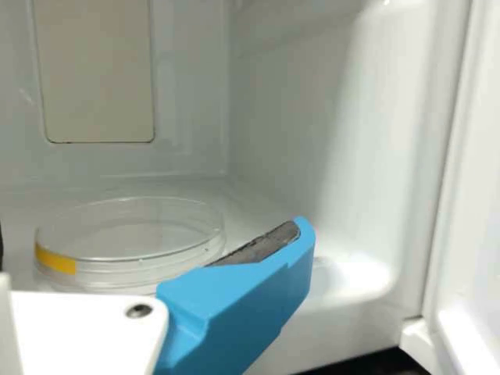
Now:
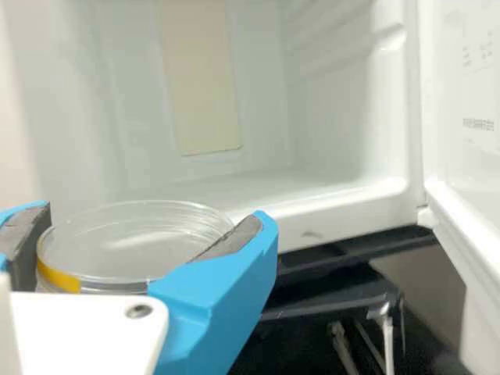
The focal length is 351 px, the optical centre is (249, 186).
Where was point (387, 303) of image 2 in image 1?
out of view
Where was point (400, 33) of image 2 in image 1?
out of view
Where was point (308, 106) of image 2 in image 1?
[249, 74]
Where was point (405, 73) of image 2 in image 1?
[434, 46]
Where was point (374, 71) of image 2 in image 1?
[363, 32]
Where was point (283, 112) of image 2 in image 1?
[214, 75]
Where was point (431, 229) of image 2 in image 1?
[423, 363]
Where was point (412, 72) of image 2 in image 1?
[450, 47]
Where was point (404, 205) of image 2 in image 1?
[382, 316]
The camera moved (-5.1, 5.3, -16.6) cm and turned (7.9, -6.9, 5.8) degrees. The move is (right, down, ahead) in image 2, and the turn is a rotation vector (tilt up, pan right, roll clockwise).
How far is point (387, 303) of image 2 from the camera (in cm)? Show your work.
Same point in image 1: out of view, so can't triangulate
Estimated depth: about 27.1 cm
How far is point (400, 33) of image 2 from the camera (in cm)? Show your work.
Same point in image 1: out of view, so can't triangulate
Estimated depth: about 29.4 cm
